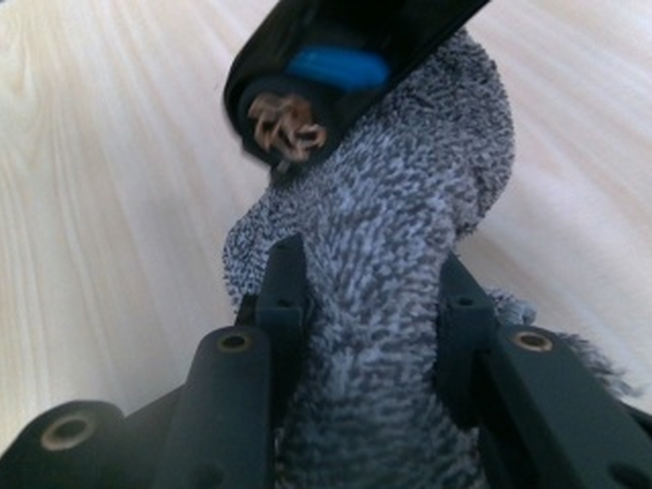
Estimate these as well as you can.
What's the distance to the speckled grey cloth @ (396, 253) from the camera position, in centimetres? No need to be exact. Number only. 8
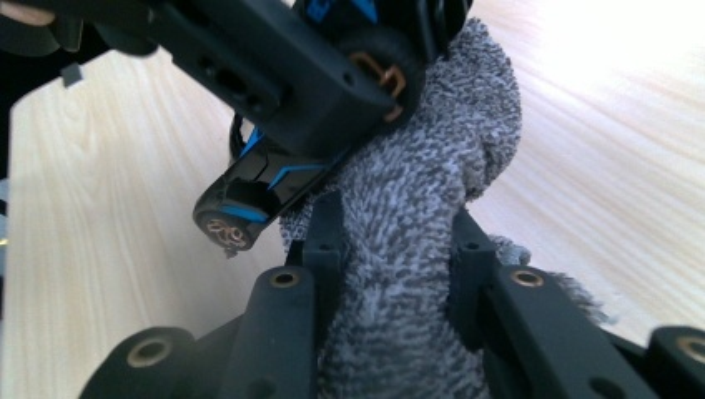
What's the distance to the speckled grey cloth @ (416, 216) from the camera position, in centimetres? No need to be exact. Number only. 8
